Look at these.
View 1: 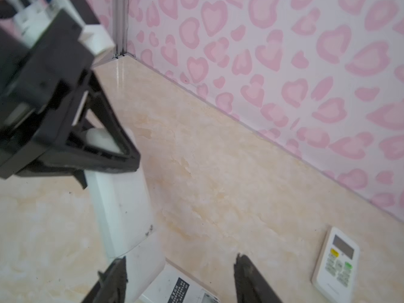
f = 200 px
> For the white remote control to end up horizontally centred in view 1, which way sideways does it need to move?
left
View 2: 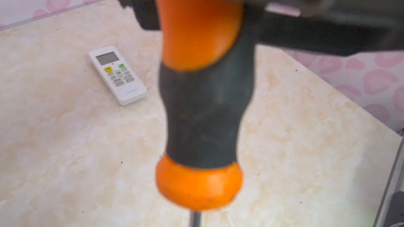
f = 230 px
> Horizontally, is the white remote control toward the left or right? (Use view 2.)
left
